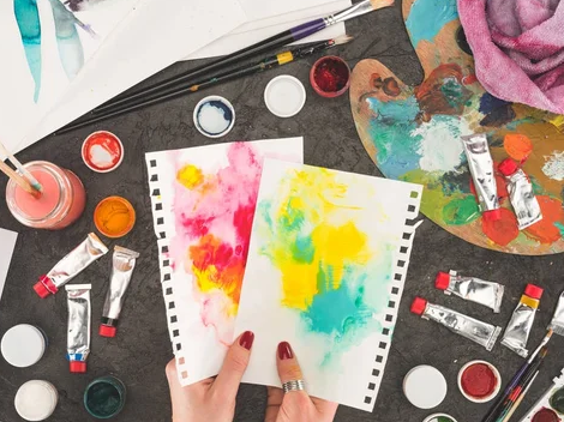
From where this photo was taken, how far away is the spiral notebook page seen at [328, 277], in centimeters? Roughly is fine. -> 62 centimeters
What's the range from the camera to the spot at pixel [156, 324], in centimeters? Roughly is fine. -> 63 centimeters
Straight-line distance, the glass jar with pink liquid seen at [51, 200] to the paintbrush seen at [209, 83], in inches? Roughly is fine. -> 7 inches
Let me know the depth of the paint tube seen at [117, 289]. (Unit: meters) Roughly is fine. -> 0.63 meters
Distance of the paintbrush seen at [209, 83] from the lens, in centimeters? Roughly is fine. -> 62 centimeters
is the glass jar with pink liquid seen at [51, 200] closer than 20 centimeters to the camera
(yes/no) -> No
